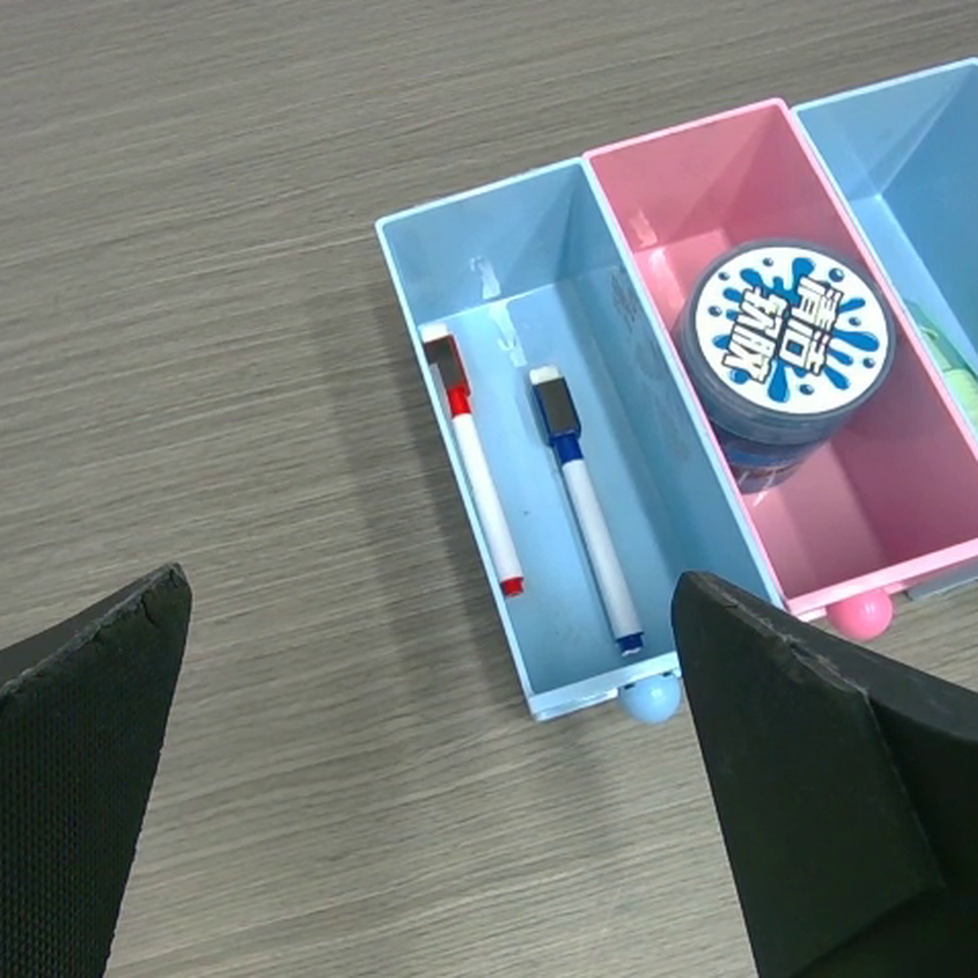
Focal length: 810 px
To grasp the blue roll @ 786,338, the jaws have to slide right.
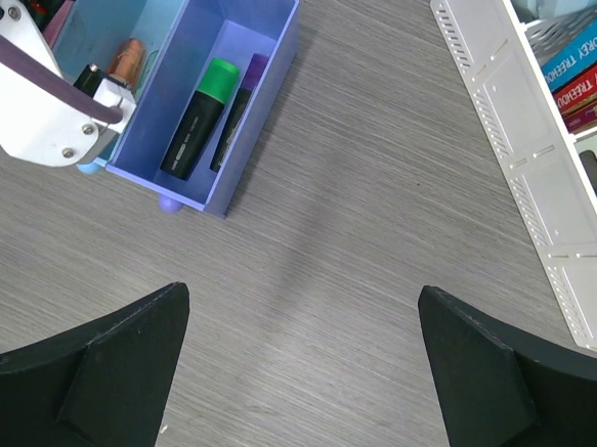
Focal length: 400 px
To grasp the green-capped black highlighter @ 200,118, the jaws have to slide left.
